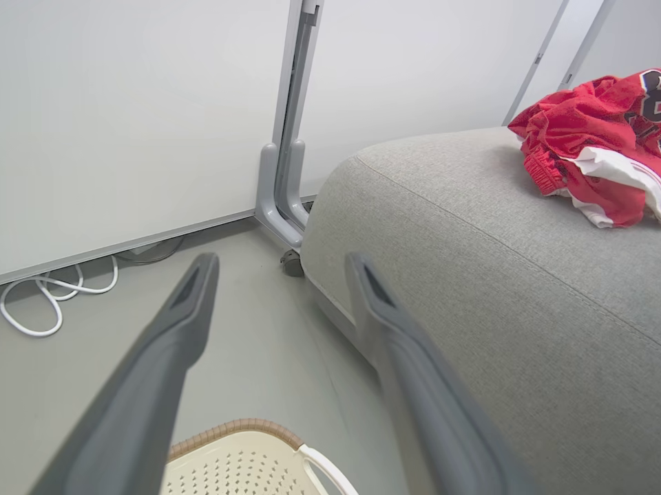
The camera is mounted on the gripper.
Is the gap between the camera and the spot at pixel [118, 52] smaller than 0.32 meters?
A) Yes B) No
B

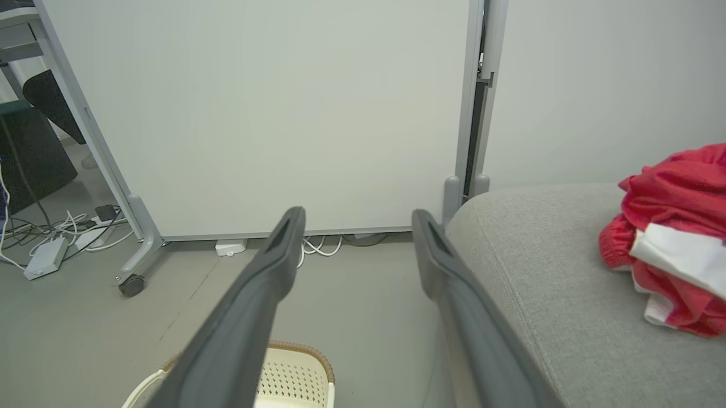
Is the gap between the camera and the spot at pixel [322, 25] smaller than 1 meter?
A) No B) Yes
B

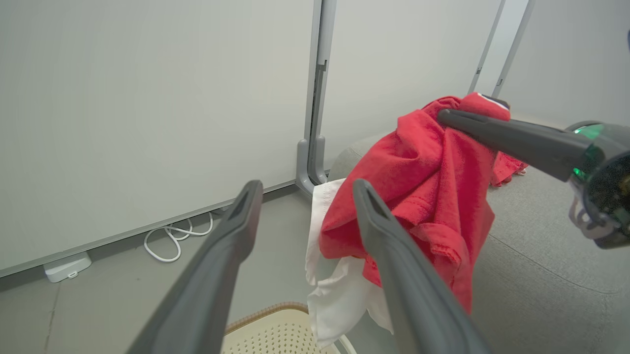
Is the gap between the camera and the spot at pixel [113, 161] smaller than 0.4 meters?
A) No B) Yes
A

